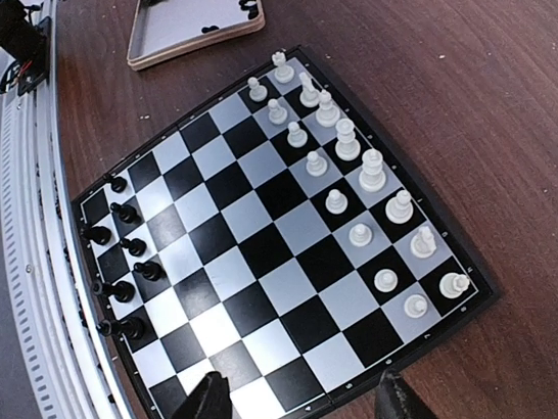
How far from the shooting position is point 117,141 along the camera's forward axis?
0.347 meters

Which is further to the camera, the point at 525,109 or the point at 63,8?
the point at 63,8

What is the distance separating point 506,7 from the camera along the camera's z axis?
0.949ft

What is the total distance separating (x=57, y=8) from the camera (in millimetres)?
516

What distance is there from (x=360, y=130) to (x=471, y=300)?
0.155 meters

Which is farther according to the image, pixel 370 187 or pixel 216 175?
pixel 216 175

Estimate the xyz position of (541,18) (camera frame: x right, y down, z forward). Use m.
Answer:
(0.299, -0.219, 0.275)

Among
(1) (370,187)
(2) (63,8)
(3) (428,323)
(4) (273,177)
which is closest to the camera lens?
(3) (428,323)

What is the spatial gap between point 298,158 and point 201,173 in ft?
0.273

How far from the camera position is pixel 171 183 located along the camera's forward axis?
0.960 feet

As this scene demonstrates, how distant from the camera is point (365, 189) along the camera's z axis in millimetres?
249

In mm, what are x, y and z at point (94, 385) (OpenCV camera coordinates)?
(-177, 168, 271)

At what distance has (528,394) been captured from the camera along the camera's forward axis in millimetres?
189

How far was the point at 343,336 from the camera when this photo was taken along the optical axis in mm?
224

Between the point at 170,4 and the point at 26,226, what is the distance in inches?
13.58

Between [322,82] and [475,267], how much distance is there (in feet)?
0.646

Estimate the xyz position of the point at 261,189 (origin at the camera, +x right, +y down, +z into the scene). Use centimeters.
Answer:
(-1.4, -1.5, 27.0)

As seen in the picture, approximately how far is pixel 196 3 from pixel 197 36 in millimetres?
93

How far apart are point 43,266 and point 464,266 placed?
0.408 metres

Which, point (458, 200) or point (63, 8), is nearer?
point (458, 200)

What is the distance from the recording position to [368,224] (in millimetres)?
243

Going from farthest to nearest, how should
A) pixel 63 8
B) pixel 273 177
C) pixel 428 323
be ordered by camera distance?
pixel 63 8, pixel 273 177, pixel 428 323

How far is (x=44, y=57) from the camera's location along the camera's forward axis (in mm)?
439
